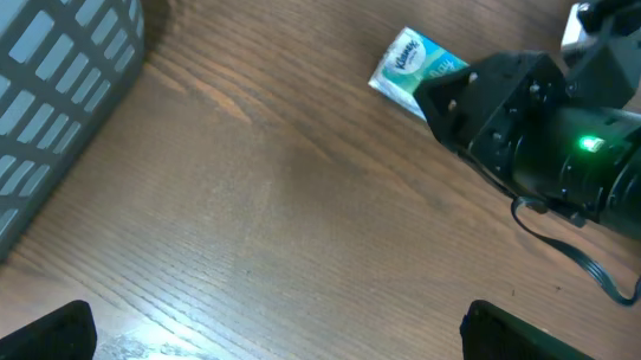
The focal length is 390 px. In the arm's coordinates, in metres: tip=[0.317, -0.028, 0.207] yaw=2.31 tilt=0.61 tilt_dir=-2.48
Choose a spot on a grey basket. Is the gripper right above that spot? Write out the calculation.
Grey basket: at (18, 45)
Going straight down, the gripper lands at: (258, 271)
Offset right in the picture: about -0.116 m
Offset up in the picture: about 0.111 m
Picture right, in the arm's axes = (cos(yaw), sin(yaw)) = (cos(2.31), sin(2.31)) = (-0.674, 0.739)
Picture up, in the arm's axes = (-sin(yaw), cos(yaw)) = (-0.739, -0.674)
Move = offset right * picture right + offset up * picture up = -0.116 * (-0.674, 0.739) + 0.111 * (-0.739, -0.674) = (-0.004, -0.161) m
Goal = tip + move = (0.317, -0.028) + (-0.004, -0.161) = (0.313, -0.189) m
Distance to move = sqrt((-0.004)^2 + (-0.161)^2) = 0.161 m
Lined up (within 0.02 m)? 0.161 >= 0.02, so no
